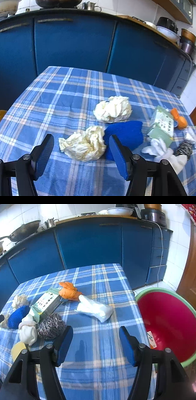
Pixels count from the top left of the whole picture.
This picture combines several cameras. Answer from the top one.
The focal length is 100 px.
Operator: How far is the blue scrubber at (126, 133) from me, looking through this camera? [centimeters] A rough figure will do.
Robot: 15 centimeters
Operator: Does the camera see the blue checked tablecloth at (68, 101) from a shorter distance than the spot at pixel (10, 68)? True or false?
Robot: true
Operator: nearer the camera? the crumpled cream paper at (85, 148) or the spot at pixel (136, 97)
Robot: the crumpled cream paper at (85, 148)
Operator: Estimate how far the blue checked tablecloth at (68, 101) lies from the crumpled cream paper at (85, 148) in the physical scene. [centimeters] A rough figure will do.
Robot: 14 centimeters
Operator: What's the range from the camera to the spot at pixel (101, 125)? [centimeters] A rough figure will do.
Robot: 19 centimeters
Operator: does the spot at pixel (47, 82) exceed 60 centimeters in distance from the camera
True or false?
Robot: false
